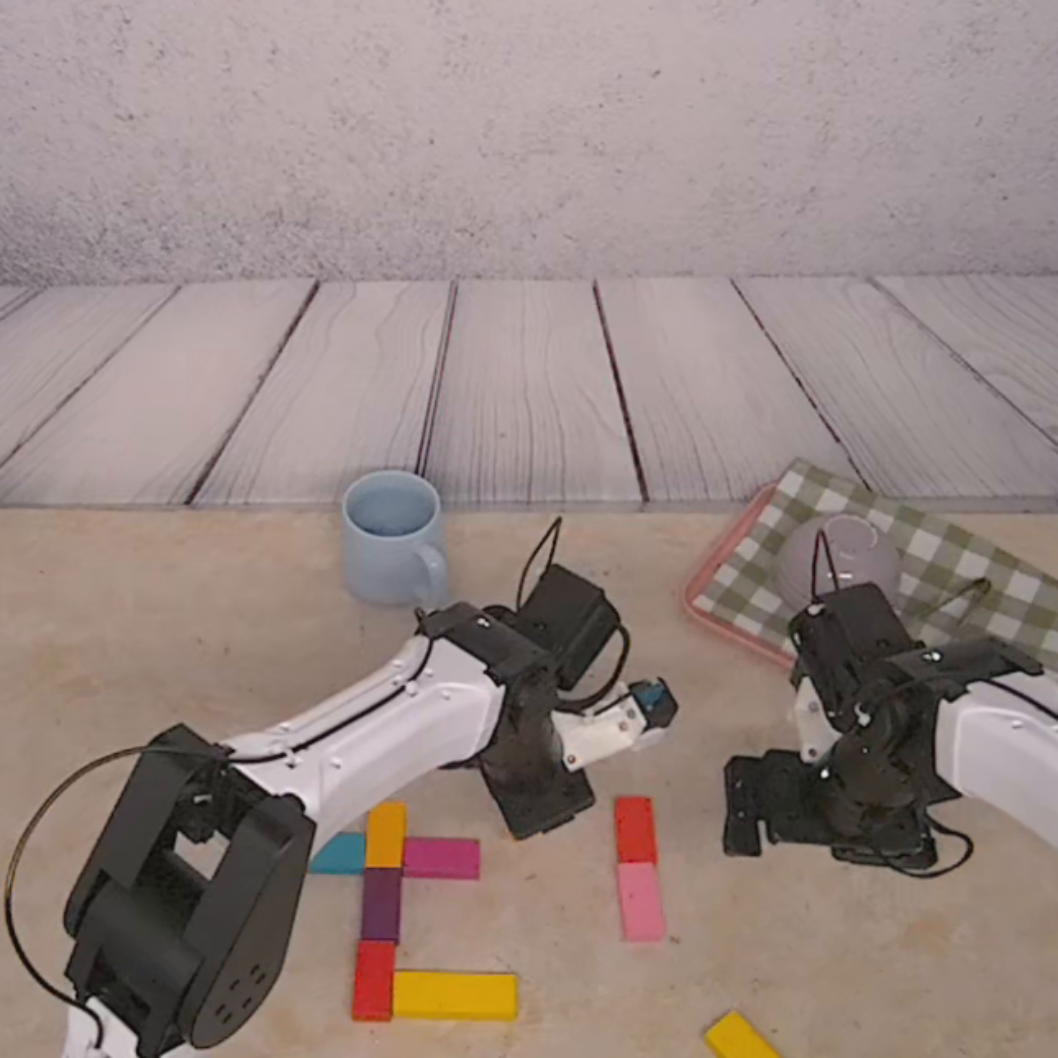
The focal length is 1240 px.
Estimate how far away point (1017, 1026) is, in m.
0.899
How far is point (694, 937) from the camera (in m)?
0.945
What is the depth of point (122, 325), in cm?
111.8
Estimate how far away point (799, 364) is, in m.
1.156
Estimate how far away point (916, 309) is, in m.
1.110
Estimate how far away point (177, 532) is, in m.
1.234
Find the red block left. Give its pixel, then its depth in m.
(373, 962), 0.937 m
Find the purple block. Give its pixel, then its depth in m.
(381, 886), 0.962 m
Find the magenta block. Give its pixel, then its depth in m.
(428, 858), 0.984 m
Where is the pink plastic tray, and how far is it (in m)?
(740, 533), 1.207 m
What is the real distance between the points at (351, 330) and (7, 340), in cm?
31.4
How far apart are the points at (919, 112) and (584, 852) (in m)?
0.639
